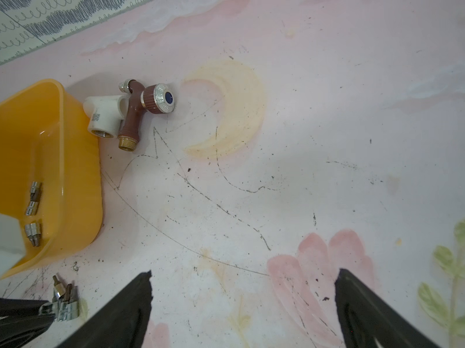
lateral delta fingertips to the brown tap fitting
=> 12.1 cm left.
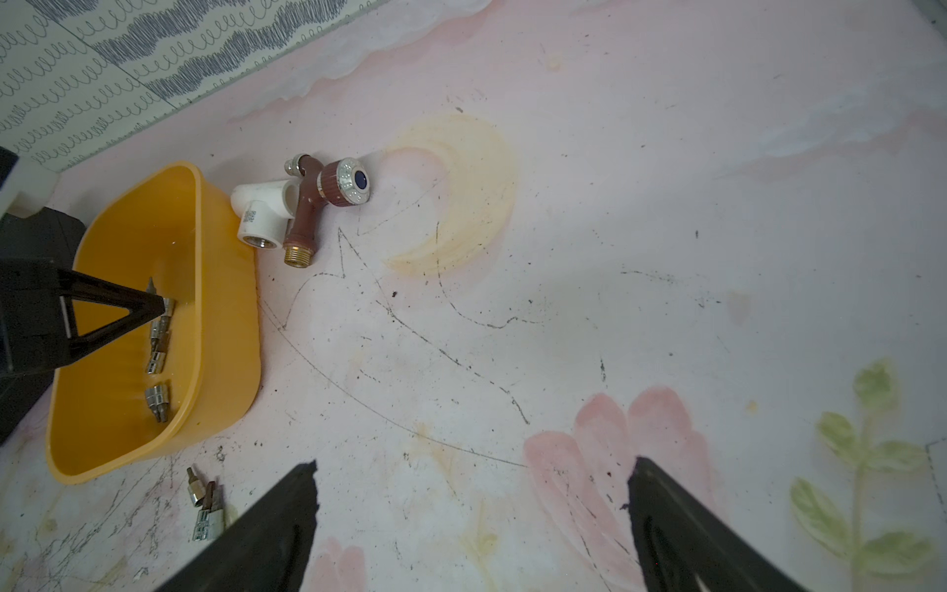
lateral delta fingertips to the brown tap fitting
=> 11.9 cm left.
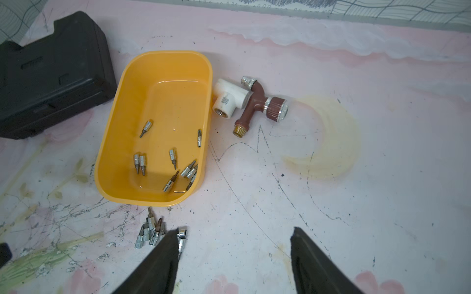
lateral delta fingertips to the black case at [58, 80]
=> 32.4 cm left.
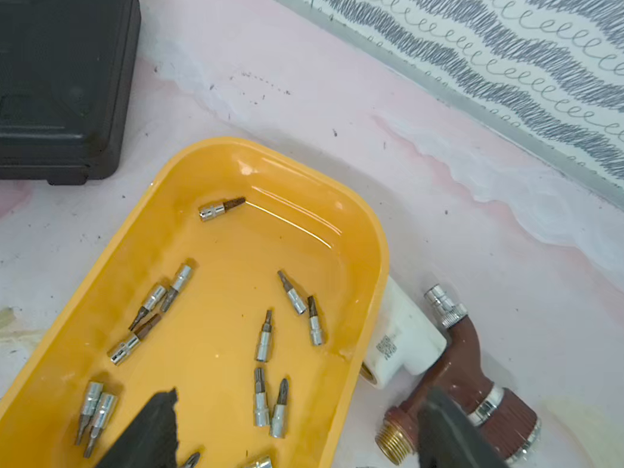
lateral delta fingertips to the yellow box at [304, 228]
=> 0.7 cm right.
